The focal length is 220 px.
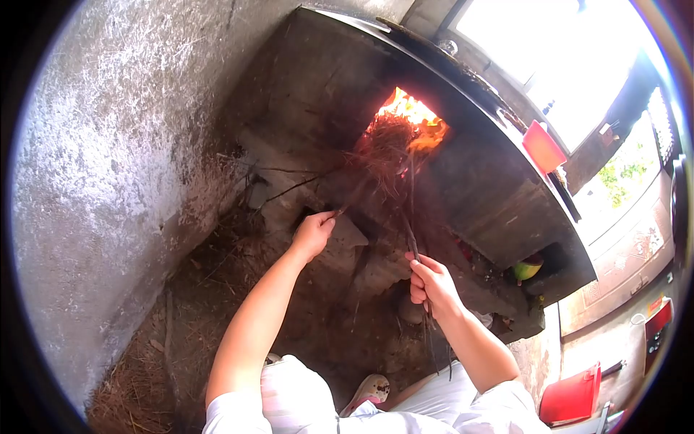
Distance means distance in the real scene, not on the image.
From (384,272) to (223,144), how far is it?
62.4cm

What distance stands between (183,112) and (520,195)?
31.86 inches

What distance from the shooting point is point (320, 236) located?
1.300ft

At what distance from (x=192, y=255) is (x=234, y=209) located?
0.245 m

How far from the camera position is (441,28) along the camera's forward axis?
109.4 cm

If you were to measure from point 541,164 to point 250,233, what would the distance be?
1081mm

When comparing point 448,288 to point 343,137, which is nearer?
point 448,288

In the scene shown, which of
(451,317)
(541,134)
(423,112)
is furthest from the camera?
(423,112)

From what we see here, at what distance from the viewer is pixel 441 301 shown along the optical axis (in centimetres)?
29.5

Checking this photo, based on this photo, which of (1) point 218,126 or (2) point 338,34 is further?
(1) point 218,126

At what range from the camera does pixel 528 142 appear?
53.9cm

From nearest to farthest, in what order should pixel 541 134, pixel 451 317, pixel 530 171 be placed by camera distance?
pixel 451 317, pixel 530 171, pixel 541 134

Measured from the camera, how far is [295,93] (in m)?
0.522

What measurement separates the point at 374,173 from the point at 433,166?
6.30 inches

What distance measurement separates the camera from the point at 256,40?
0.349 metres

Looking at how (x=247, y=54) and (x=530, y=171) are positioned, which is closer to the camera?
(x=247, y=54)

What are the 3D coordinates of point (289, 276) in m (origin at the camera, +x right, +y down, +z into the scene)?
(-0.097, 0.101, 0.326)

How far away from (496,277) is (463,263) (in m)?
0.200

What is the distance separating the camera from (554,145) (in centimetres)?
45.6

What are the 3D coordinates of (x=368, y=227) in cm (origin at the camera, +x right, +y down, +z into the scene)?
(4.6, 4.1, 59.4)

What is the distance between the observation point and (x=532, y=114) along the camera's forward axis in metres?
1.180

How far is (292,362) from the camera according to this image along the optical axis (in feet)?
0.910

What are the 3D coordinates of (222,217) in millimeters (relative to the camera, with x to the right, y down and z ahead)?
(-485, 22, 730)
